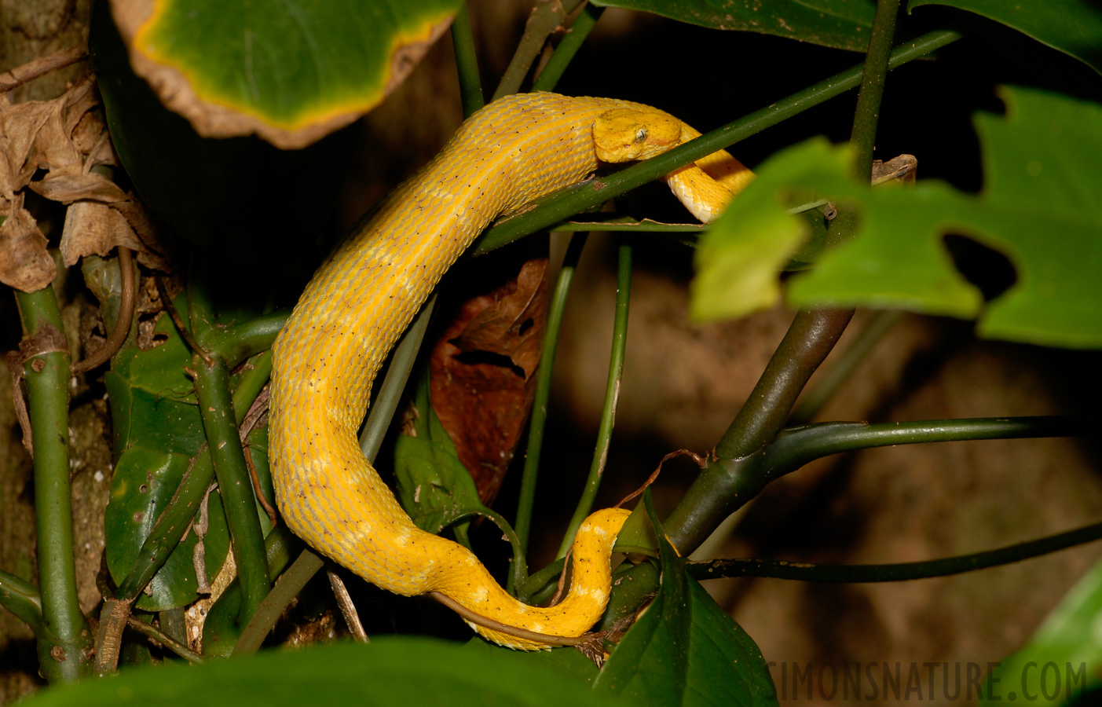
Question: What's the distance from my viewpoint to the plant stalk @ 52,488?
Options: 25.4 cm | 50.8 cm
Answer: 25.4 cm

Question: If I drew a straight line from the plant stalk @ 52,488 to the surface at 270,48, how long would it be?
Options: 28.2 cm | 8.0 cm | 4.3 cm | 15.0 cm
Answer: 15.0 cm

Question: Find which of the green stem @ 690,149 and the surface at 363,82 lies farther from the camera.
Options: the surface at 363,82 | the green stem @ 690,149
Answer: the green stem @ 690,149

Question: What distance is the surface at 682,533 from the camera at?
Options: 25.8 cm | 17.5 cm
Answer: 25.8 cm

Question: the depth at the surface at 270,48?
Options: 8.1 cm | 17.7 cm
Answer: 17.7 cm

